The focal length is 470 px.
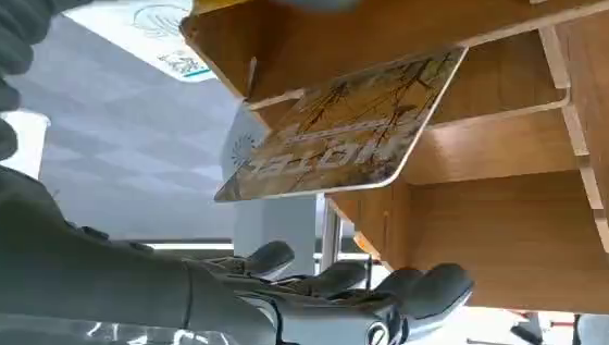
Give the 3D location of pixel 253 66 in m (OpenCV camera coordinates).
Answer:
(-0.017, -0.037, 0.165)

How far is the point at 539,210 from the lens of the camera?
20.2cm

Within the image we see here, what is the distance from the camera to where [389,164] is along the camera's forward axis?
87 millimetres

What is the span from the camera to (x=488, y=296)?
0.206m

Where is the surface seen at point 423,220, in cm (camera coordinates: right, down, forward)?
(6.1, 2.4, 23.6)

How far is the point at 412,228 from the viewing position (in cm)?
23.9

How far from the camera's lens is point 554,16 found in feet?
0.326

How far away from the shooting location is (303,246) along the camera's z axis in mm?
1198

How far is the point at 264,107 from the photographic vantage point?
0.161 m

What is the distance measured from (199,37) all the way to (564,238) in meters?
0.165

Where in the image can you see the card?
[344,130]

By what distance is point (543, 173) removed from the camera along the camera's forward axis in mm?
206
